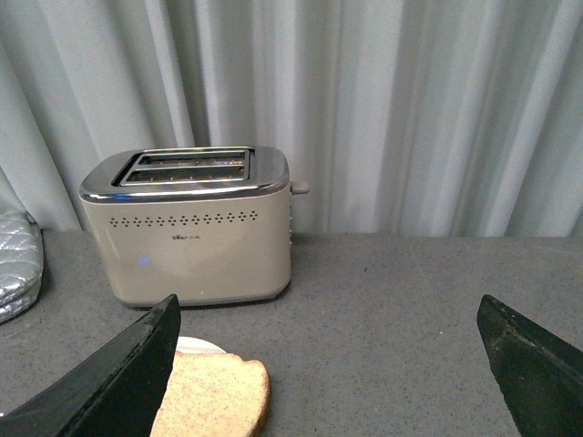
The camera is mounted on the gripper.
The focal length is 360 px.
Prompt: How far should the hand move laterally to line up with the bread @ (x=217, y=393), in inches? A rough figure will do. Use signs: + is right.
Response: -3

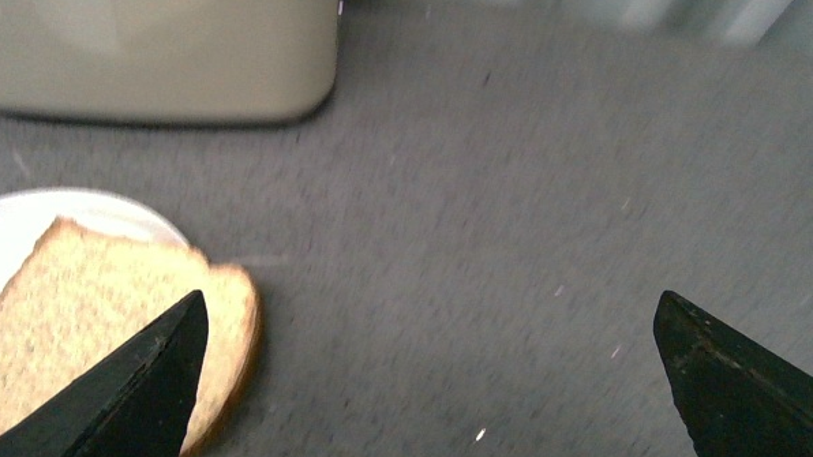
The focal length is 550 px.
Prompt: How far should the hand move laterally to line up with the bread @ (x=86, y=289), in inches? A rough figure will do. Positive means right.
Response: -6

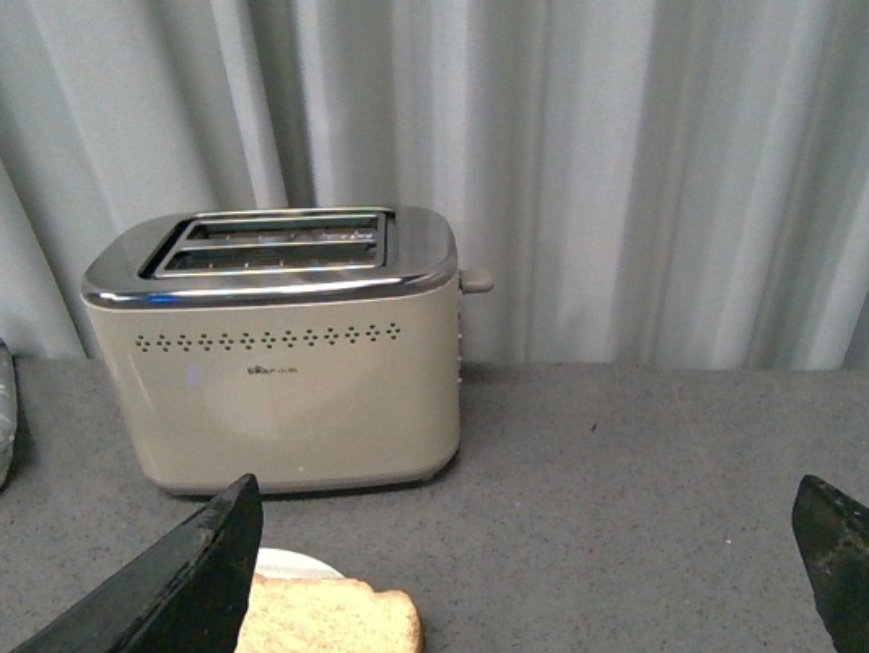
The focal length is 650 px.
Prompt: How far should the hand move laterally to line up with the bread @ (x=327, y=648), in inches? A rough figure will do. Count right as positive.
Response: -3

